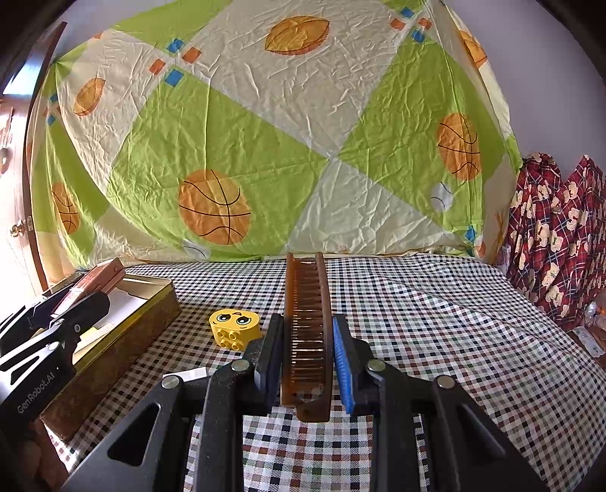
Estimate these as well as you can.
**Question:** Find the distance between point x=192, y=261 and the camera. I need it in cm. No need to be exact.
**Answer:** Approximately 50 cm.

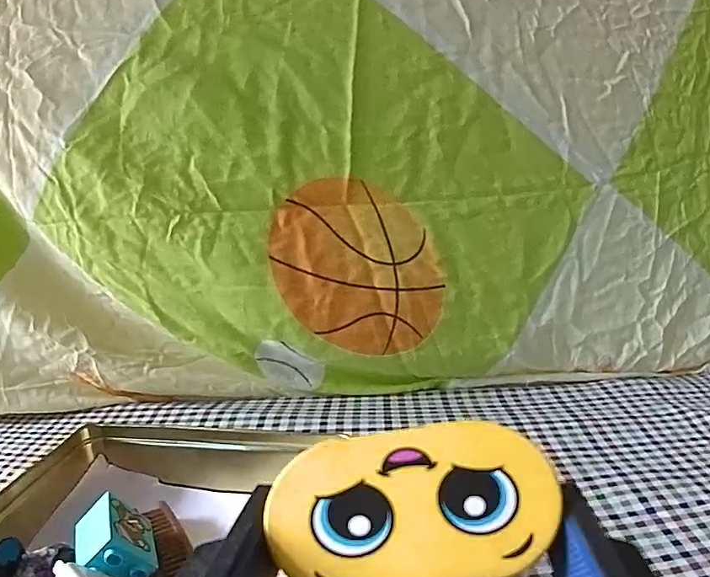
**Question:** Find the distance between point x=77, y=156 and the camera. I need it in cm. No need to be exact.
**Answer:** Approximately 41 cm.

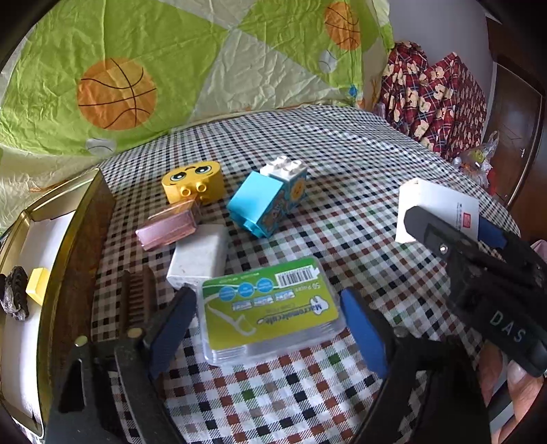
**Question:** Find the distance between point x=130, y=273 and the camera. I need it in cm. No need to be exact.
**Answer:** Approximately 14 cm.

